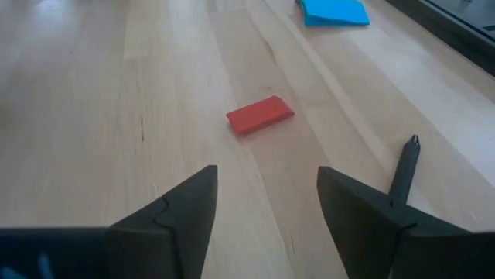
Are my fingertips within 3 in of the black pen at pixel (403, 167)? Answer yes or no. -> No.
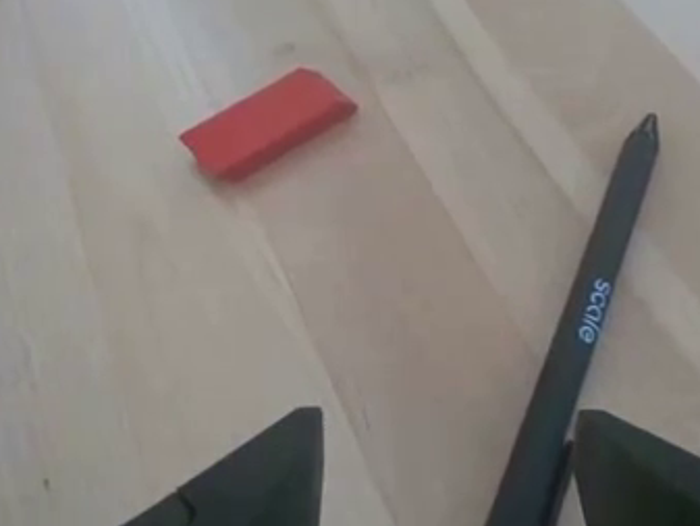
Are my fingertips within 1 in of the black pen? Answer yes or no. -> No.
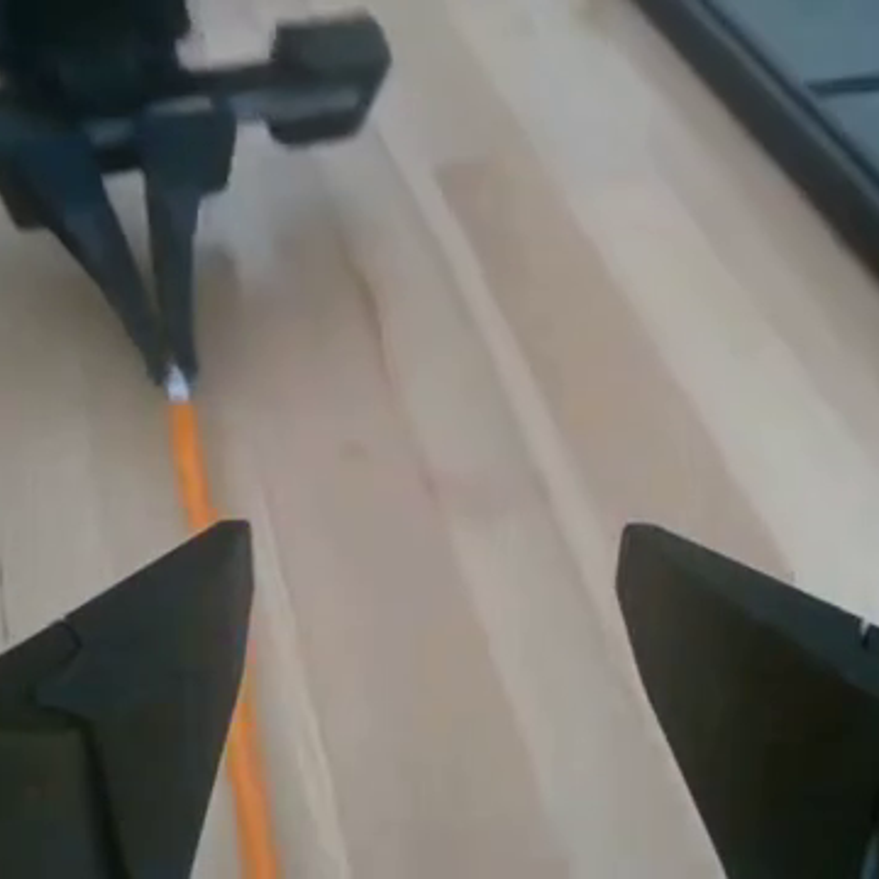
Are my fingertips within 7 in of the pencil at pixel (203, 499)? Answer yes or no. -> Yes.
